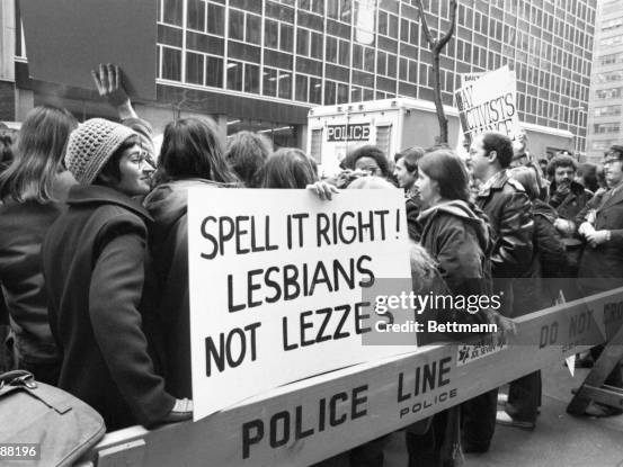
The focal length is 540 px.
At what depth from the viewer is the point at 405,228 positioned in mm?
2416

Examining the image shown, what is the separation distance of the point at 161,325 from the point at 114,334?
1.41ft

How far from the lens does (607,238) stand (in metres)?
4.09

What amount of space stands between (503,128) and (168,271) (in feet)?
16.7

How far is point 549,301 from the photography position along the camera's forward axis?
12.6 ft

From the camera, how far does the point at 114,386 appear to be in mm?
1714

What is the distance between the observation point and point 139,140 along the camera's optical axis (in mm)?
1905

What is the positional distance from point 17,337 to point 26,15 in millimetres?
1400

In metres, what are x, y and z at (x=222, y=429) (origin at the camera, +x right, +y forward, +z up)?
(-0.29, 1.77, -0.64)

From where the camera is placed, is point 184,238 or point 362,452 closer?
point 184,238

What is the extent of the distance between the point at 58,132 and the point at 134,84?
16.2 inches

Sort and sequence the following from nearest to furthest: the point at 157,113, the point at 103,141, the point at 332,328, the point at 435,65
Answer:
the point at 103,141
the point at 332,328
the point at 435,65
the point at 157,113

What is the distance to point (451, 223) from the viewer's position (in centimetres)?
256

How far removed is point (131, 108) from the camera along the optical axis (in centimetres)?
264

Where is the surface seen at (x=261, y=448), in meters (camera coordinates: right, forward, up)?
(-0.17, 1.89, -0.75)

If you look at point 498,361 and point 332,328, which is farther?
point 498,361

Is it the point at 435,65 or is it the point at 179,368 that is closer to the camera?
the point at 179,368

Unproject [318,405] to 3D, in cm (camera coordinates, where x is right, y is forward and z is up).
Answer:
(3, 204, -65)

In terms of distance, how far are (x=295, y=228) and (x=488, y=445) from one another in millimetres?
2241

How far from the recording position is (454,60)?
4556 cm

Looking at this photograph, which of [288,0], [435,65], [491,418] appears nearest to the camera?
[491,418]

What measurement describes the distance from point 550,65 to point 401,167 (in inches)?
2536

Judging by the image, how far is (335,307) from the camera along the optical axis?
7.10 ft
